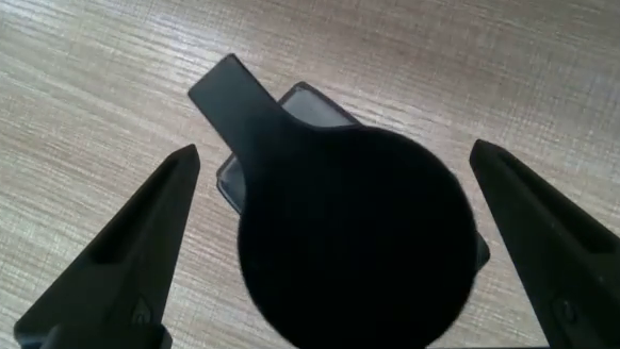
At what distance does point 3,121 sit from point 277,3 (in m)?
0.17

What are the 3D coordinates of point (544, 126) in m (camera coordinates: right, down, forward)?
(0.116, -0.024, 0.173)

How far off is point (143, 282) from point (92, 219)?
0.14 m

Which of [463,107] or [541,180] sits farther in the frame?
[463,107]

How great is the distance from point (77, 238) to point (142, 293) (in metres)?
0.14

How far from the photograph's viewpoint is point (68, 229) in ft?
0.61

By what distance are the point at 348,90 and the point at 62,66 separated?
15.8cm

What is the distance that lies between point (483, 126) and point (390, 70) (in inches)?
2.13

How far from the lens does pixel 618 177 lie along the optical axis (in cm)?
17.0

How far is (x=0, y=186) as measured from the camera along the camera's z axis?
0.19m

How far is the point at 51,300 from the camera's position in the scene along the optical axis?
65mm

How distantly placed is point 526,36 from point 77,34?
0.782 feet

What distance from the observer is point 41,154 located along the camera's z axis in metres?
0.19

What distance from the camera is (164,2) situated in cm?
18.6

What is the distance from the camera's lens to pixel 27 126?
19.0cm

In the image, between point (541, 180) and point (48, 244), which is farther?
point (48, 244)

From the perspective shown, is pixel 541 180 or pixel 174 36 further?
pixel 174 36

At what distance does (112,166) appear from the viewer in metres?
0.19

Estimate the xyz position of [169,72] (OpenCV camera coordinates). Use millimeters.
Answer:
(-76, -55, 185)

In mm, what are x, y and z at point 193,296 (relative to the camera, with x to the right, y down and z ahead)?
(-62, 64, 182)

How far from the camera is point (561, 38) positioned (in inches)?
6.80
